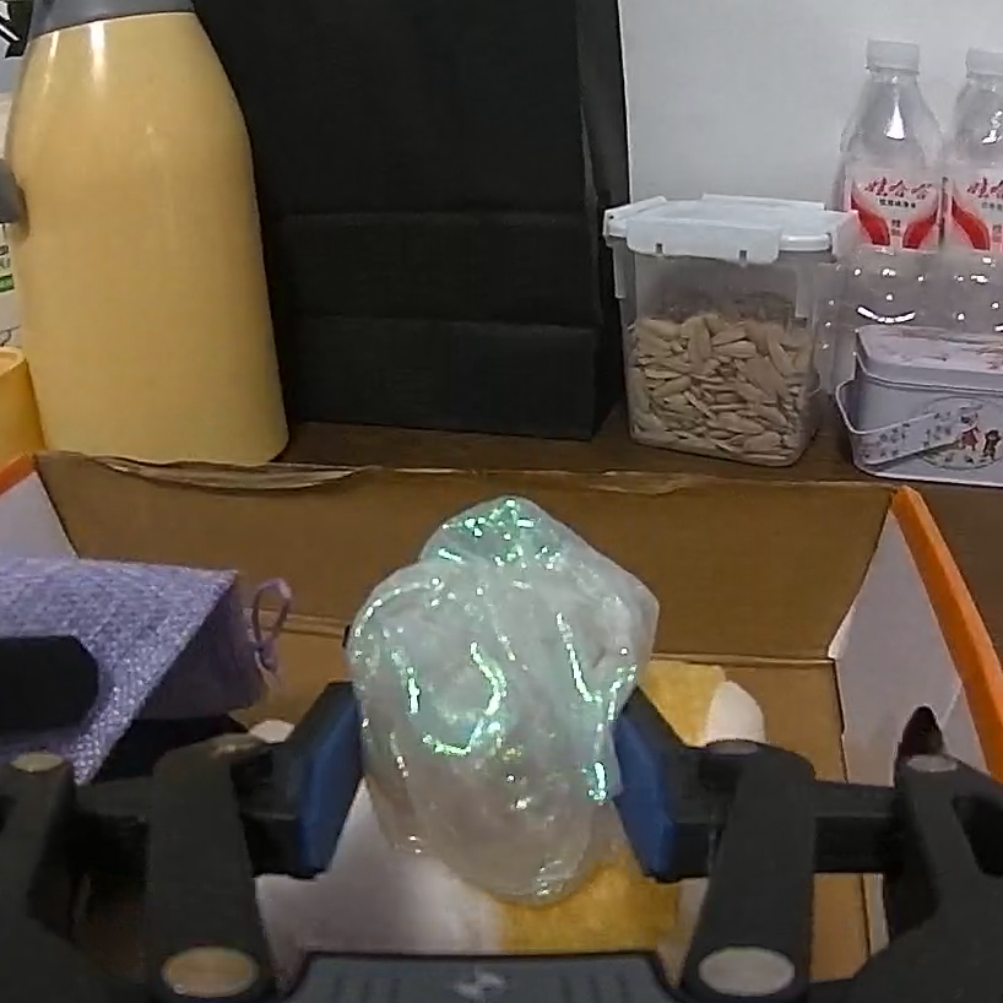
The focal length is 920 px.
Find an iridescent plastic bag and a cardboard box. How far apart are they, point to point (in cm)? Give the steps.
Iridescent plastic bag: at (497, 657), depth ≈ 12.4 cm
Cardboard box: at (831, 597), depth ≈ 28.7 cm
Offset in the image plane ≈ 11.5 cm
Depth offset = 28.7 − 12.4 = 16.3 cm
Straight-line distance = √(offset in the image plane² + depth offset²) = √(11.5² + 16.3²) = 19.9 cm
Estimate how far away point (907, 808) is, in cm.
8.1
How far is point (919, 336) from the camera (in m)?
0.451
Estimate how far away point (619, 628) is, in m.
0.131
